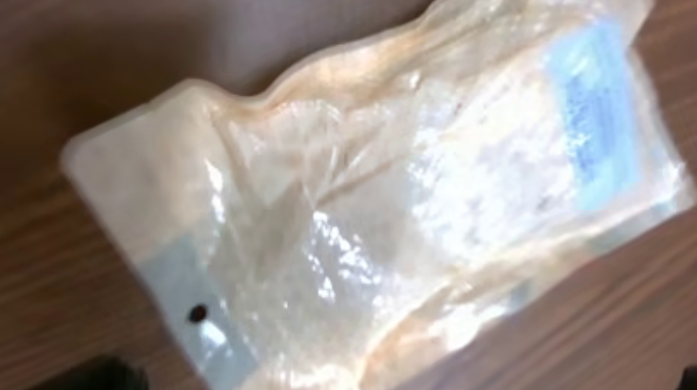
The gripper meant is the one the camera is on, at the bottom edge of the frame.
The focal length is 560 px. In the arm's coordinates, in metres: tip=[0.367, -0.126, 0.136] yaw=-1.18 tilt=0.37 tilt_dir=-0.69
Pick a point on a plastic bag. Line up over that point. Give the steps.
Plastic bag: at (345, 213)
Spot straight below the gripper: (290, 187)
Gap right in the picture ≈ 0.020 m
Gap up in the picture ≈ -0.012 m
Picture right, in the arm's axes = (cos(yaw), sin(yaw)) = (cos(-1.18), sin(-1.18)) = (0.381, -0.925)
Picture up, in the arm's axes = (-sin(yaw), cos(yaw)) = (0.925, 0.381)
Move = gap right × picture right + gap up × picture up = 0.020 × (0.381, -0.925) + (-0.012) × (0.925, 0.381) = (-0.003, -0.023) m
Target = tip + move = (0.367, -0.126) + (-0.003, -0.023) = (0.364, -0.149) m
Length of the move = √((-0.003)² + (-0.023)²) = 0.023 m
Lined up to begin with (within 0.02 m)? 0.023 ≥ 0.02, so no
